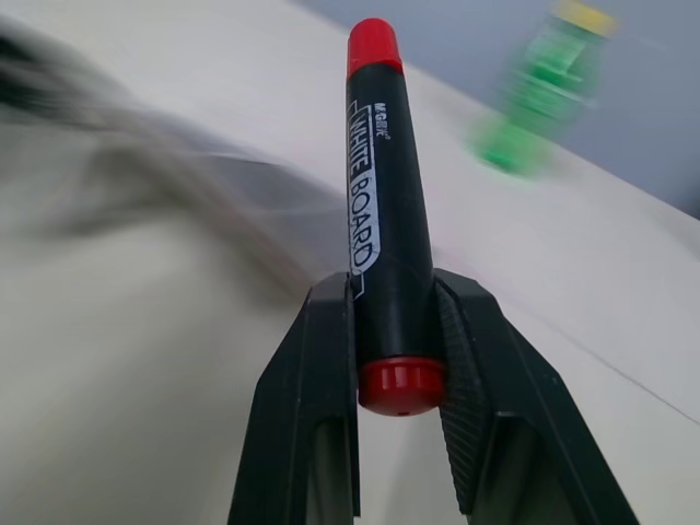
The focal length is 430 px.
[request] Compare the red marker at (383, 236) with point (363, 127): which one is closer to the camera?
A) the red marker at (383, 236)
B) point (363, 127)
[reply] A) the red marker at (383, 236)
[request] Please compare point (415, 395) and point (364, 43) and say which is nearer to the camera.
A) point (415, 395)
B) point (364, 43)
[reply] A) point (415, 395)
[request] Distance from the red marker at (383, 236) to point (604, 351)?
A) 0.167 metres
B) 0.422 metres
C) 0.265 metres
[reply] C) 0.265 metres
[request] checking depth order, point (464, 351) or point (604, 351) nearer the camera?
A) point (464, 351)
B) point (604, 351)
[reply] A) point (464, 351)
